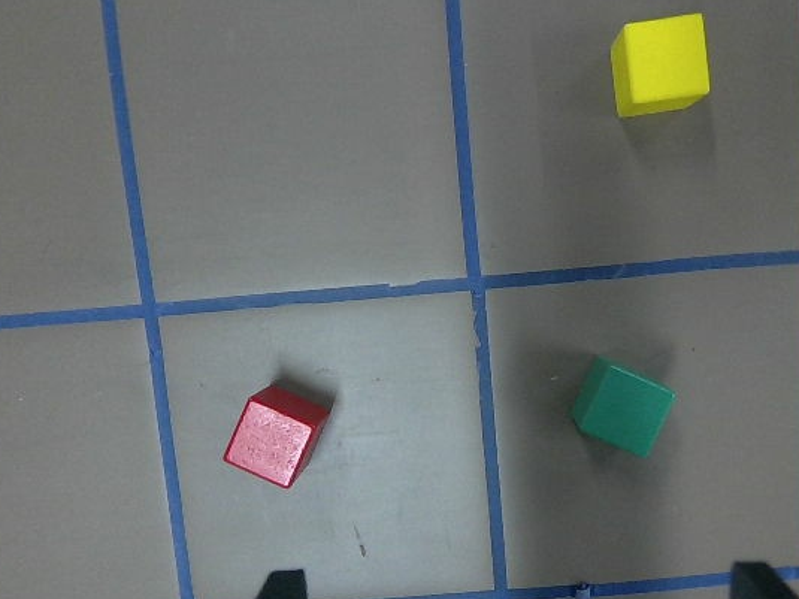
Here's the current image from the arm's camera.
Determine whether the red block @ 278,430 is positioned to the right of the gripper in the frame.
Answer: nope
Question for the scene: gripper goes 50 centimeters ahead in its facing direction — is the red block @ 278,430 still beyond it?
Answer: nope
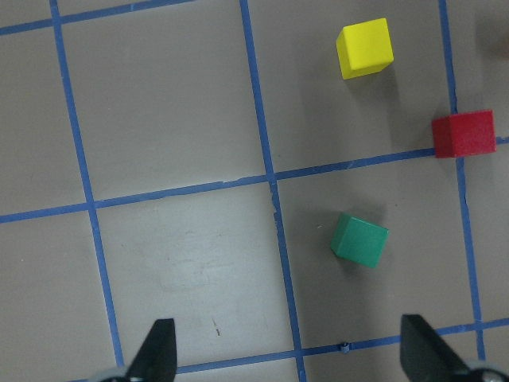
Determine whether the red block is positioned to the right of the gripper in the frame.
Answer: yep
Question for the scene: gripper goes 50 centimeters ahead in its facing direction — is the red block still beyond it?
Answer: nope
